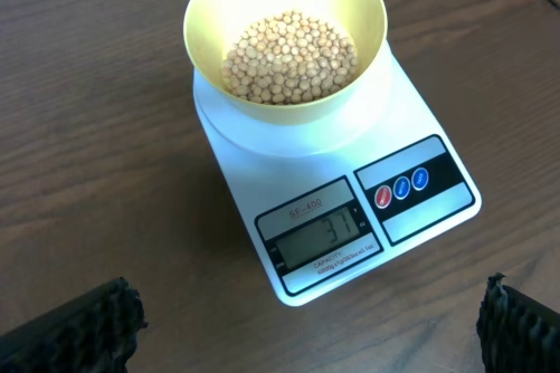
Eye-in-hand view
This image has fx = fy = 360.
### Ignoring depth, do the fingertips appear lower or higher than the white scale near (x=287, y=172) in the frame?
lower

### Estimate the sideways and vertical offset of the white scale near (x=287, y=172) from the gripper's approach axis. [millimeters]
left: 17 millimeters, down: 31 millimeters

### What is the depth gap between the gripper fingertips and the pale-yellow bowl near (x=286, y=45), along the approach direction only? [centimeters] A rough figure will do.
19 centimeters

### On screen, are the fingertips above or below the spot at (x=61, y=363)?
above

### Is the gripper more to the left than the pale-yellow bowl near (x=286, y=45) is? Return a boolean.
false

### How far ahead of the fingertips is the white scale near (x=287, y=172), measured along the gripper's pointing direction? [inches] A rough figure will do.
6 inches

